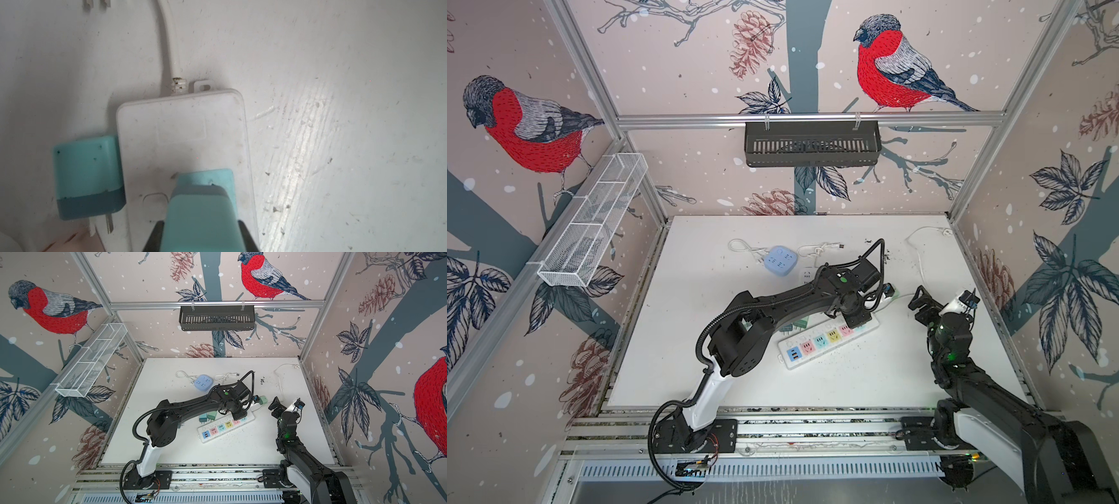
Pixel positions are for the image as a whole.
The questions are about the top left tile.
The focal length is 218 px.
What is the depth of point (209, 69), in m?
0.159
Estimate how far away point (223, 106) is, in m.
0.130
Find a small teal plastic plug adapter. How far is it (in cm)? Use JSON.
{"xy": [202, 249], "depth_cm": 6.2}
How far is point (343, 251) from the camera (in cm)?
16.0
